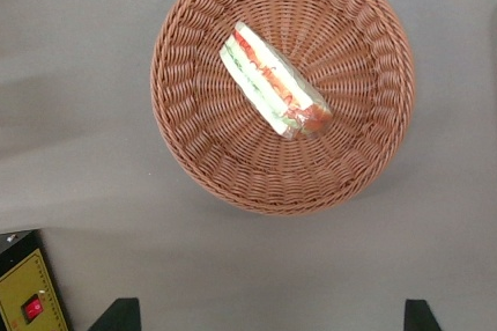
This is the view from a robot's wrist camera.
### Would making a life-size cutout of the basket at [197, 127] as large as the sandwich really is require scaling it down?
Yes

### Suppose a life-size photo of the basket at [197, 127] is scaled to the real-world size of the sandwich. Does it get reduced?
Yes

